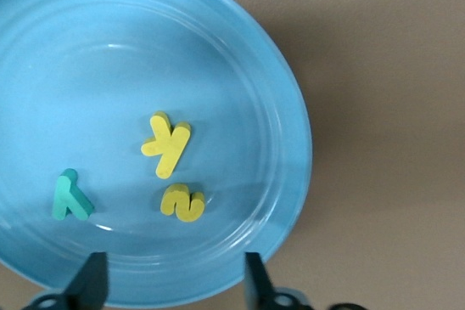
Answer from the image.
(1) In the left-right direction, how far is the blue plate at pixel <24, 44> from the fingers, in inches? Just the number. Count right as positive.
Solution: -2.8
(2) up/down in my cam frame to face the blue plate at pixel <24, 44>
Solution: up
